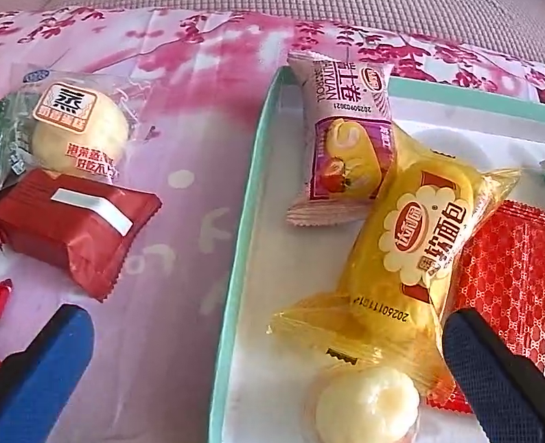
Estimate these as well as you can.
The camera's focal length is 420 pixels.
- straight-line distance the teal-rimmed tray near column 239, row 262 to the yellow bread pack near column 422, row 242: 7.5 cm
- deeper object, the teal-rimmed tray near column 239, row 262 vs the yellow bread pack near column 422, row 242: The teal-rimmed tray
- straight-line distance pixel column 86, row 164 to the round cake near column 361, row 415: 17.1 cm
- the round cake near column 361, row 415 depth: 12.6 cm
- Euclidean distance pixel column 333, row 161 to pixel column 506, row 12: 35.5 cm
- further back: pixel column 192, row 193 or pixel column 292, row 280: Pixel column 192, row 193
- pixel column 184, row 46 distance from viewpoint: 30.6 cm
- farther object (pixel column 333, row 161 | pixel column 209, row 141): Pixel column 209, row 141
